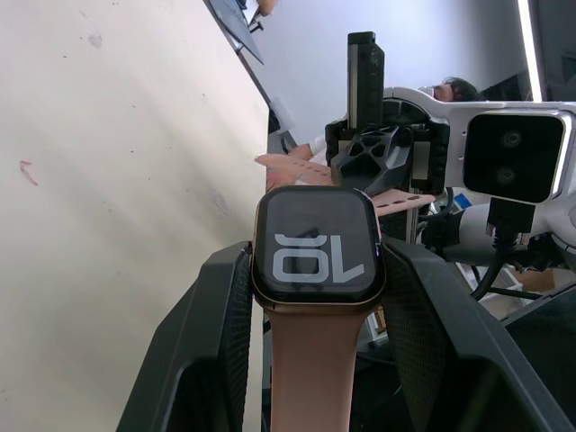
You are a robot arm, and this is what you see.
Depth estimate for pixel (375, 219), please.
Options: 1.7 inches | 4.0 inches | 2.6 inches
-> 4.0 inches
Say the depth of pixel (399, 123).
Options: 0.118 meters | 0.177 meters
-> 0.177 meters
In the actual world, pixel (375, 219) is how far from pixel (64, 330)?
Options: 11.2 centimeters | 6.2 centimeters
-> 11.2 centimeters
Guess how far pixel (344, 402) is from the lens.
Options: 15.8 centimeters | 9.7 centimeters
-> 9.7 centimeters
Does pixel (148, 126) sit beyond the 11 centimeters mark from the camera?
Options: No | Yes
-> Yes
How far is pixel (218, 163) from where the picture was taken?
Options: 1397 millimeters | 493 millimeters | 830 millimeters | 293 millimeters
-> 293 millimeters
